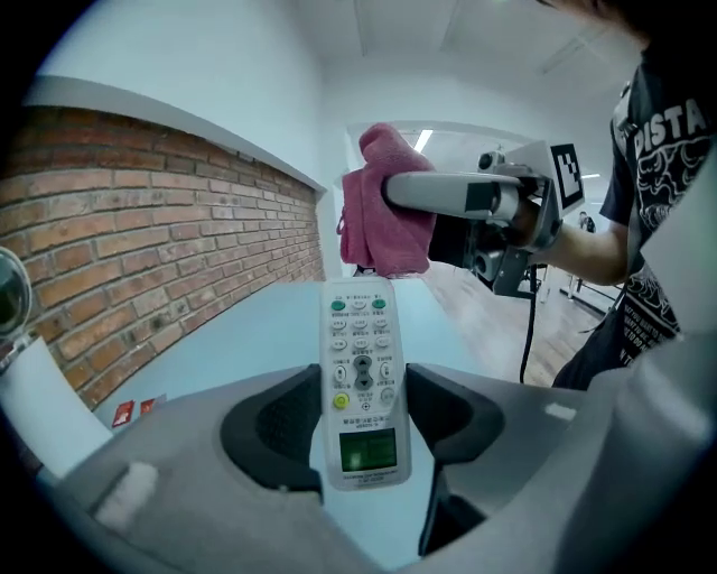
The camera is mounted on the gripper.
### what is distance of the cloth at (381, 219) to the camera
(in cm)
11 centimetres

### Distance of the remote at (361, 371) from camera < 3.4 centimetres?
No

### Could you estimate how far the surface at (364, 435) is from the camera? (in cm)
7 centimetres

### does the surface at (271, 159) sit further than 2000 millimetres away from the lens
No

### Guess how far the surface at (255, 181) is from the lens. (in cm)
73 centimetres

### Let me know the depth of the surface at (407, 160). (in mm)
103 millimetres

